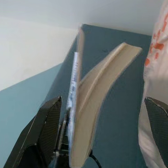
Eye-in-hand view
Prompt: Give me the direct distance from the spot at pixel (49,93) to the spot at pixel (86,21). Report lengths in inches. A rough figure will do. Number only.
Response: 21

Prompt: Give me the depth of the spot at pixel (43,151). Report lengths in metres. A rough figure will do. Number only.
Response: 0.07

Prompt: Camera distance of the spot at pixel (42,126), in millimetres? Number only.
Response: 75

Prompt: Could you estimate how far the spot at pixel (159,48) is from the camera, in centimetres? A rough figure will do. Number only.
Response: 39

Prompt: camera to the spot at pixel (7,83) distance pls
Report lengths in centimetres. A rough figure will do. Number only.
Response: 93

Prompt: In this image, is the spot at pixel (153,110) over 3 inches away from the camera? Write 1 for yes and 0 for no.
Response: 1

